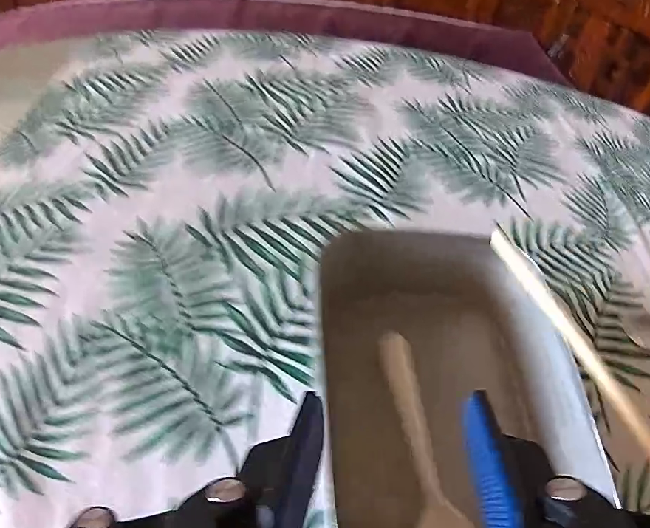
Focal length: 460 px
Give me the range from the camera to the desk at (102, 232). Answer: The depth is 28.5 cm.
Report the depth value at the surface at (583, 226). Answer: 34.7 cm.
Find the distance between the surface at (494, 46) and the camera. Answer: 93.2 cm.
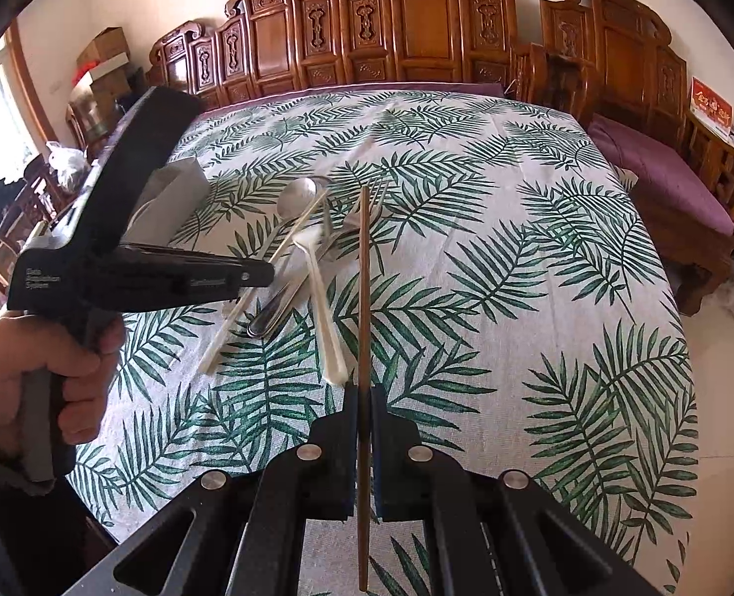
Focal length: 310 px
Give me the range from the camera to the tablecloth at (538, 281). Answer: The depth is 20.3 cm.
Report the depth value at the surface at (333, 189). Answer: 30.6 cm.
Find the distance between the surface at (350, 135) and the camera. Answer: 39.6 cm.
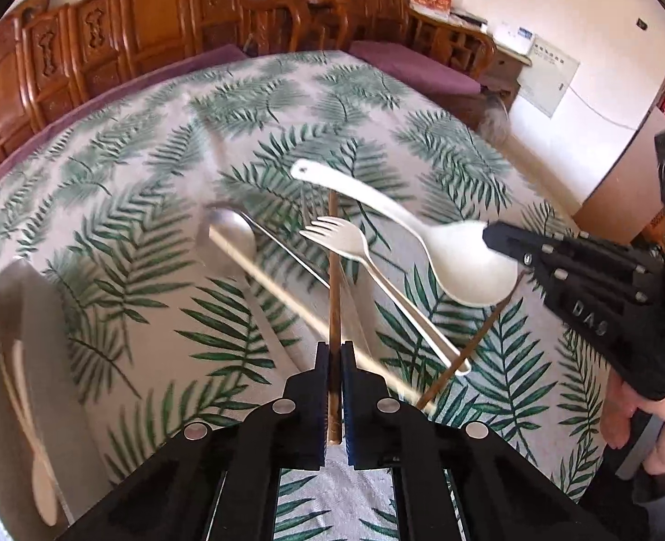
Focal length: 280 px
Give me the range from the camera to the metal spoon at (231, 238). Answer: The depth is 20.1 cm.
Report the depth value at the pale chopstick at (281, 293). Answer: 18.7 cm.
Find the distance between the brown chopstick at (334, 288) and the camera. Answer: 15.6 cm.
